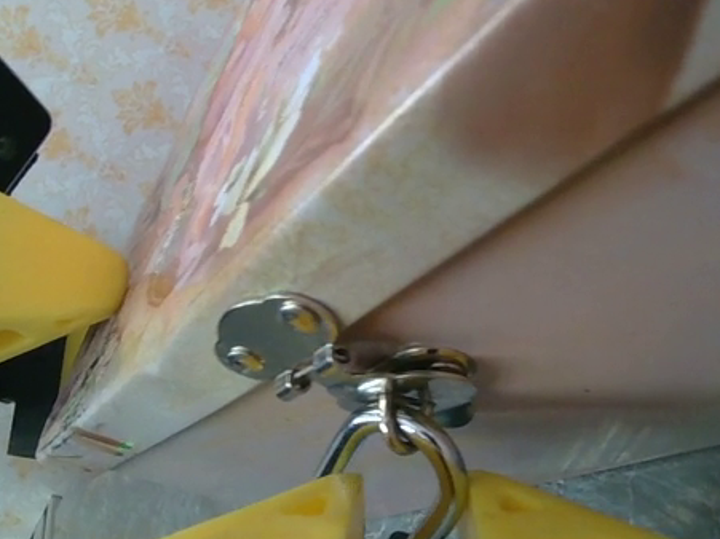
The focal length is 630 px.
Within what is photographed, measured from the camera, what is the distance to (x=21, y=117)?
0.232m

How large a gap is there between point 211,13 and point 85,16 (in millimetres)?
120

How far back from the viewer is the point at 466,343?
79 millimetres

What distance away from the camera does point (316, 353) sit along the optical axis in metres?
0.079

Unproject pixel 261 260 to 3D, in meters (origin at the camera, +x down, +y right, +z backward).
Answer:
(-0.001, -0.010, -0.068)

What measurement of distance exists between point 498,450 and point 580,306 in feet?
0.155

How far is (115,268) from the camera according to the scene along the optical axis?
0.514 ft

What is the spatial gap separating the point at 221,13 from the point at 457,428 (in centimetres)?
65.7

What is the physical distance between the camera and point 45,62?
61.3cm

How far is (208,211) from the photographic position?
4.01 inches

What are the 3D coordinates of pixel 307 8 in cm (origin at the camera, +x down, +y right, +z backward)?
(-4.7, -0.9, -11.2)

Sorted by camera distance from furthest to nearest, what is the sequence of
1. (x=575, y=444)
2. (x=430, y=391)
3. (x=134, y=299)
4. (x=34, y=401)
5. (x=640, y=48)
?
(x=34, y=401), (x=134, y=299), (x=575, y=444), (x=430, y=391), (x=640, y=48)

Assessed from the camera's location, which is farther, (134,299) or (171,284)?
(134,299)

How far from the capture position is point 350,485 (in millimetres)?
85

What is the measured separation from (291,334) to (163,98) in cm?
63.7

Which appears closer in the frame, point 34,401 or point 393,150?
point 393,150

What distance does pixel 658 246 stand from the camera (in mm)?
65

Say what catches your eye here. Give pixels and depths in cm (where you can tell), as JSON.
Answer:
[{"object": "small metal hasp ring", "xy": [387, 407]}, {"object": "pink illustrated rectangular box", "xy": [530, 98], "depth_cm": 4.8}]
